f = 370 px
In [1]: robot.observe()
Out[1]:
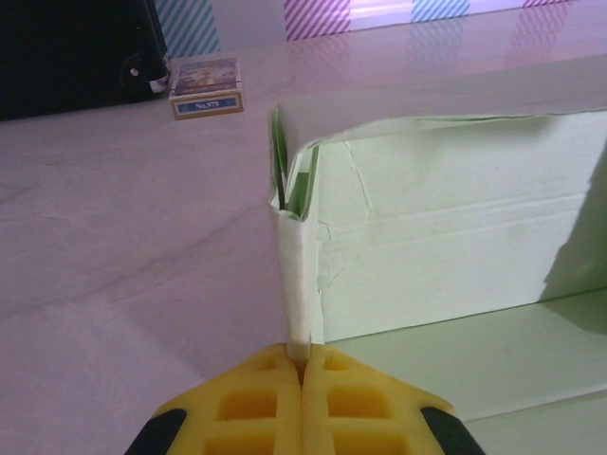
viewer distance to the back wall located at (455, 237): 0.12 metres
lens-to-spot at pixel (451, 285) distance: 0.14 metres
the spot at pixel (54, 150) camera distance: 0.29 metres
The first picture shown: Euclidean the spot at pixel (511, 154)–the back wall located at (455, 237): 0.03 metres
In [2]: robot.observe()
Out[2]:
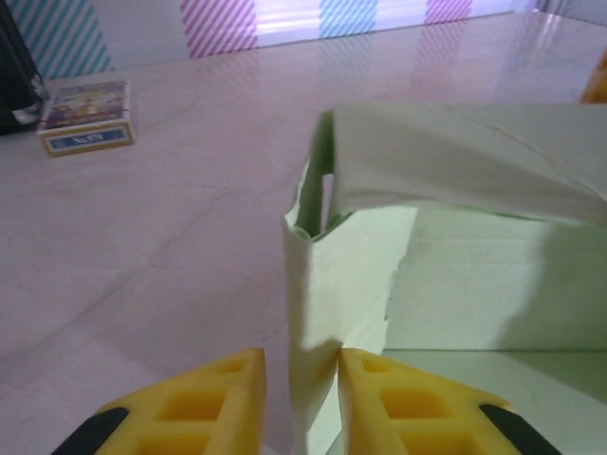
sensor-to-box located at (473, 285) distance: 0.12 metres
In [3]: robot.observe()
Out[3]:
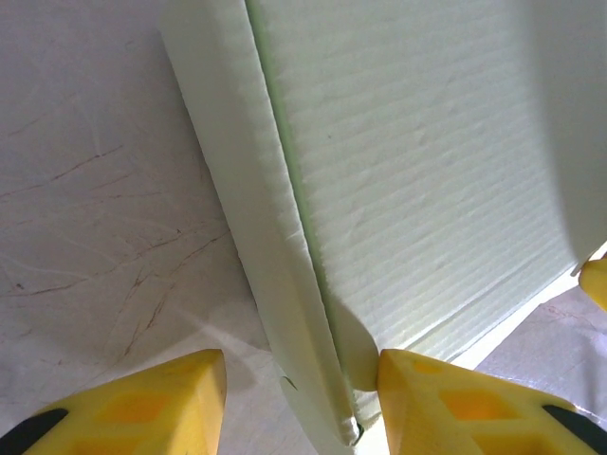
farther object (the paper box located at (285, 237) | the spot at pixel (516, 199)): The spot at pixel (516, 199)
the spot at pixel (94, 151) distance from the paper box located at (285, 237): 0.05 metres
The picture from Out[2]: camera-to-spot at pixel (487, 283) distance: 0.12 metres
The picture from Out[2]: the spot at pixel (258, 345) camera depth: 0.15 metres
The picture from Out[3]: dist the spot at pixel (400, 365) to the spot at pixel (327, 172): 0.04 metres
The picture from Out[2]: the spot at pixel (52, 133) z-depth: 0.25 metres
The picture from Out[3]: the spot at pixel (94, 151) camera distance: 0.09 metres
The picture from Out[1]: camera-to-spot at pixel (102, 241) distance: 0.21 metres
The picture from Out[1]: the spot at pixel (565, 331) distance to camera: 0.14 metres
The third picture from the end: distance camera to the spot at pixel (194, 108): 0.31 metres
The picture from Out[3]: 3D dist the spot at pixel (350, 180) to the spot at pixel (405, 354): 0.04 metres
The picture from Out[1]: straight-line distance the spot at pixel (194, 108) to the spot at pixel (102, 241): 0.15 metres
